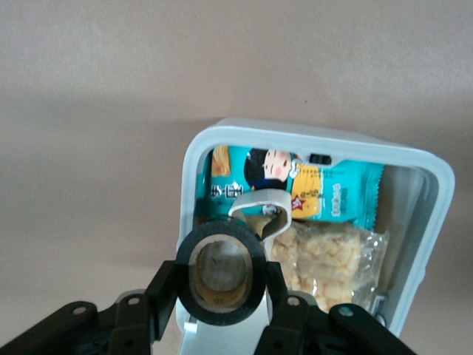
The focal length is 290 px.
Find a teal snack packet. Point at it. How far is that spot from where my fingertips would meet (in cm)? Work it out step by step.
Where the fingertips would meet: at (220, 289), depth ≈ 16.4 cm
Teal snack packet: at (338, 194), depth ≈ 16.7 cm
Forward = object depth - fingertip depth = 16.7 - 16.4 = 0.3 cm
Right of the fingertips ≈ 6.9 cm
Down from the fingertips ≈ -5.4 cm
Total distance = sqrt(forward^2 + right^2 + down^2) = sqrt(0.3^2 + 6.9^2 + (-5.4)^2) = 8.8 cm
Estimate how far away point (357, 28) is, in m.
0.238
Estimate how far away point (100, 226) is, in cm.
30.5
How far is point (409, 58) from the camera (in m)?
0.242
